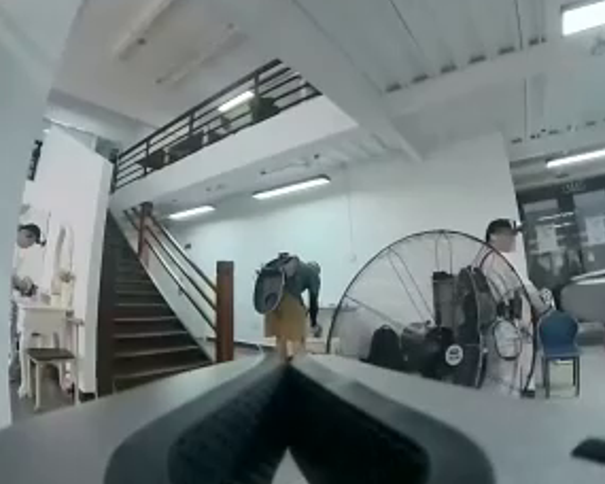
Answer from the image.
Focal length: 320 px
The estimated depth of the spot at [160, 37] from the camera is 197.8 inches.
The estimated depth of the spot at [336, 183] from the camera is 167.2 inches.
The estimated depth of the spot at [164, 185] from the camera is 177.9 inches.
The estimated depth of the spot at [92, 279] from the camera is 91.9 inches.
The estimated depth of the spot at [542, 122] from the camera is 116.3 inches.
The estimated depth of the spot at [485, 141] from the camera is 124.5 inches.
